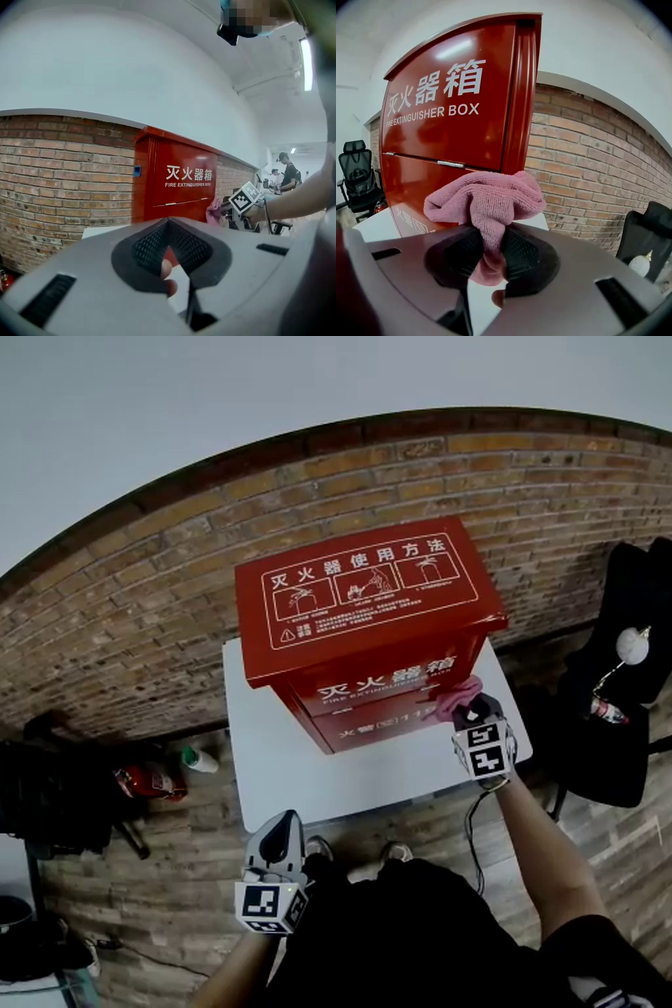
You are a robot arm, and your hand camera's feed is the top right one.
Q: How far back from the lens is the cloth near column 483, row 200?
A) 4.9 cm
B) 7.3 cm
A: B
Q: Camera-wise, point column 569, row 168 or the box near column 450, row 124, which is closer?
A) point column 569, row 168
B) the box near column 450, row 124
A: B
Q: Please tell me the depth of point column 580, row 196 as seen from the camera.
A) 27.3 cm
B) 50.3 cm
A: B
Q: Where along the depth axis is point column 424, row 97, counting from the camera?
A) 70.8 cm
B) 8.9 cm
C) 17.8 cm
D) 35.5 cm
A: B
Q: What is the true 3D distance from the box near column 450, row 124 to point column 442, row 215?
A) 13.8 cm
B) 9.1 cm
A: B
Q: From the camera, how far is point column 442, row 215?
A) 7.3 cm
B) 3.3 cm
A: A
Q: Range to point column 498, row 132?
A) 4.1 cm
B) 8.7 cm
A: B
